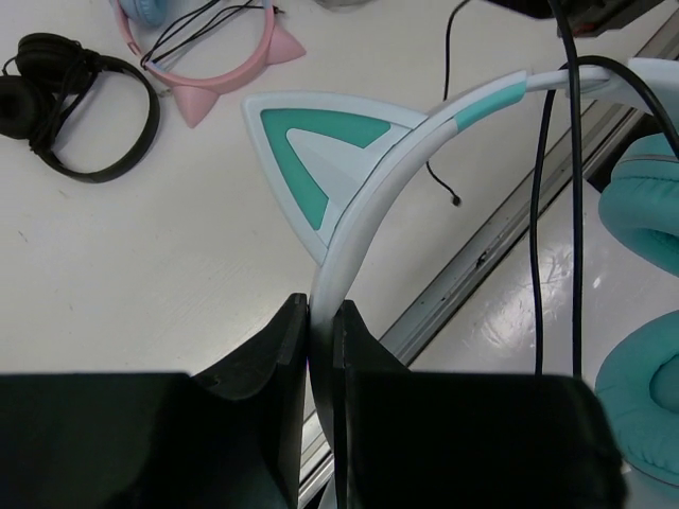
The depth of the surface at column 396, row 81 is 51 cm.
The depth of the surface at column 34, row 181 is 48 cm.
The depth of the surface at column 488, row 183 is 49 cm.
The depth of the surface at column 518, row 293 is 47 cm.
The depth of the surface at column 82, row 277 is 46 cm.
